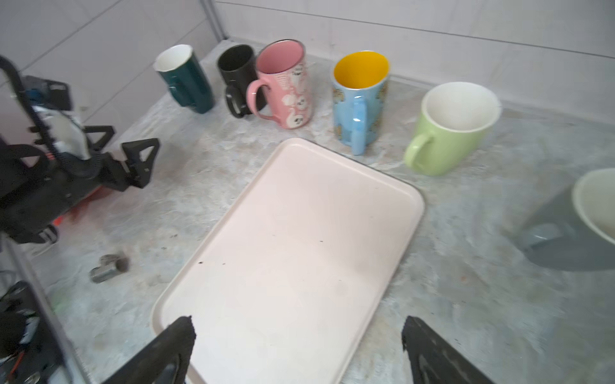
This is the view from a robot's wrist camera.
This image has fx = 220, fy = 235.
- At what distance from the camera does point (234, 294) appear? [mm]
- 323 mm
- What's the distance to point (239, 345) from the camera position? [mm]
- 292 mm
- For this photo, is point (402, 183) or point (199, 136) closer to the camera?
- point (402, 183)
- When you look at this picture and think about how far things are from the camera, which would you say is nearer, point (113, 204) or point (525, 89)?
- point (525, 89)
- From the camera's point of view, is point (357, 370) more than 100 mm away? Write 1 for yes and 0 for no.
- 1
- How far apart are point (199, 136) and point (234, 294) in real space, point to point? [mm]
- 352 mm
